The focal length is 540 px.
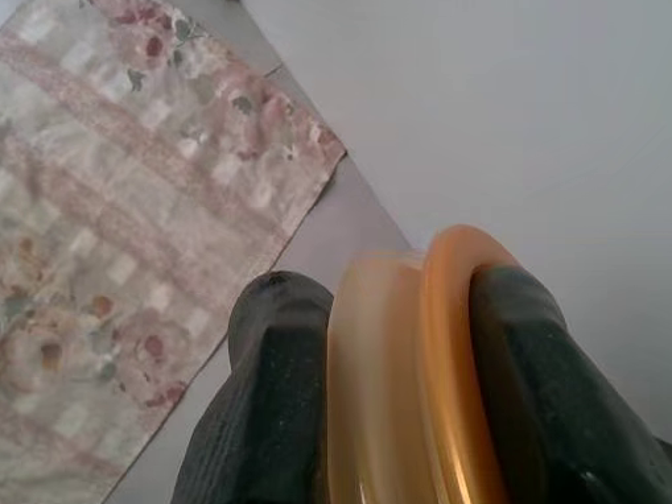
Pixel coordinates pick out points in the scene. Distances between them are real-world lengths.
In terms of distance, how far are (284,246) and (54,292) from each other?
0.265 meters

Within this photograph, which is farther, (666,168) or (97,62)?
(97,62)

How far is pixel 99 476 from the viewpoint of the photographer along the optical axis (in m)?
0.623

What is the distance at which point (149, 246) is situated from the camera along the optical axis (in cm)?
63.1

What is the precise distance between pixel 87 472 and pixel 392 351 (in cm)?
66.8

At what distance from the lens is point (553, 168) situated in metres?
0.310

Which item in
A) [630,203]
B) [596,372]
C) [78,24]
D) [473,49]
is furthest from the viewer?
[78,24]

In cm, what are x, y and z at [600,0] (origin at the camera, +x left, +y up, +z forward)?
(-10.5, 10.0, 21.2)

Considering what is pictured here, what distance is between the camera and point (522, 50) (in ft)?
0.889

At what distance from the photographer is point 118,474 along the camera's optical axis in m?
0.627

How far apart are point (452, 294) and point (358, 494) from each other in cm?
3.1

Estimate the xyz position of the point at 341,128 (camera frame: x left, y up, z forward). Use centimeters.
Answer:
(-0.7, 14.3, 62.8)

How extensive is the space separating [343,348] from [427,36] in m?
0.308

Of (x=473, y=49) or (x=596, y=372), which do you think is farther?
(x=473, y=49)

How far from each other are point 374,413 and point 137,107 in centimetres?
63.5

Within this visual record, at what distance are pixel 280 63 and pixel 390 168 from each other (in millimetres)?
204

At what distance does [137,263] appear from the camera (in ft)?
2.064

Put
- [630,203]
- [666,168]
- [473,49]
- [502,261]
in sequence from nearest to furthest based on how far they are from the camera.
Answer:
1. [502,261]
2. [666,168]
3. [630,203]
4. [473,49]

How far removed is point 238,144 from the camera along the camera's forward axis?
25.44 inches

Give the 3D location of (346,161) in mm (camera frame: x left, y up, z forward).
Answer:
(-14, 111, 669)

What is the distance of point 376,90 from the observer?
1.520 ft

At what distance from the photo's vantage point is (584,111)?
25.9 centimetres

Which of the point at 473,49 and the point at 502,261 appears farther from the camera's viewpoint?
the point at 473,49
